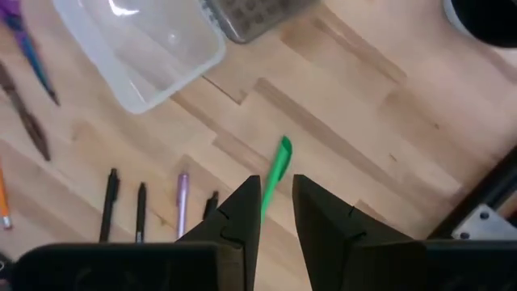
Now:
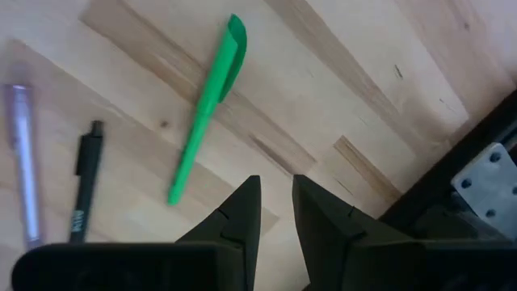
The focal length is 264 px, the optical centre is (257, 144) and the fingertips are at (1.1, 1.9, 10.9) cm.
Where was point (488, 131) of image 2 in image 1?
[478, 196]
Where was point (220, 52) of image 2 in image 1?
[278, 156]
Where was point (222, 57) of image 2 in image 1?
[279, 158]
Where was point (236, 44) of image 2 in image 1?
[286, 151]
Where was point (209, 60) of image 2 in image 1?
[273, 159]
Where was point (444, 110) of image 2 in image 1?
[437, 180]
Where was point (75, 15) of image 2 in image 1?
[210, 142]
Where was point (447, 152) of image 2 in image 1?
[450, 212]
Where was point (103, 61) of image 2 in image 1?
[220, 162]
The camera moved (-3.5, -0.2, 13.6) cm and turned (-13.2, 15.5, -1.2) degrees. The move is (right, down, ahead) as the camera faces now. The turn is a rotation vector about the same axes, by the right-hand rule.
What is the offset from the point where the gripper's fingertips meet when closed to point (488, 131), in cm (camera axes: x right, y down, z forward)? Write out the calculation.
Match in image 1: (478, 196)
Lens distortion: small
With the camera's turn undone = (478, 196) rotated by (13.2, -15.5, 1.2) degrees = (374, 134)
Parallax in x = 374 − 488 = -114 px
Pixels from centre = 374 − 257 = 117 px
Depth = (focal length × move right − pixels from centre × move ahead) / parallax = (264 × (-3.5) − 117 × 13.6) / (-114) = (-924 − 1591.2) / (-114) = -2515.2 / (-114) = 22.1 cm
Right of the camera ≈ 19.6 cm
Down from the camera ≈ -1.1 cm
Offset = (right, down, depth) − fingertips = (19.6, -1.1, 22.1) − (1.1, 1.9, 10.9) = (18.5, -3.0, 11.2) cm
Between the fingers? no
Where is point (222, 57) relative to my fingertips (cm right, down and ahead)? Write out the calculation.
Match in image 1: (279, 158)
Lens distortion: small
With the camera's turn undone = (279, 158) rotated by (13.2, -15.5, 1.2) degrees = (207, 96)
Parallax in y = 96 − 57 = 39 px
Pixels from centre = 96 − 144 = -48 px
Depth = (focal length × move down − pixels from centre × move ahead) / parallax = (264 × (-0.2) − (-48) × 13.6) / 39 = (-52.8 − (-652.8)) / 39 = 600 / 39 = 15.4 cm
Right of the camera = (x − centre x) × depth / focal length = (222 − 257) × 15.4 / 264 = -2.0 cm
Down from the camera = (y − centre y) × depth / focal length = (57 − 144) × 15.4 / 264 = -5.1 cm
Offset = (right, down, depth) − fingertips = (-2.0, -5.1, 15.4) − (1.1, 1.9, 10.9) = (-3.1, -7.0, 4.5) cm
Between the fingers? no
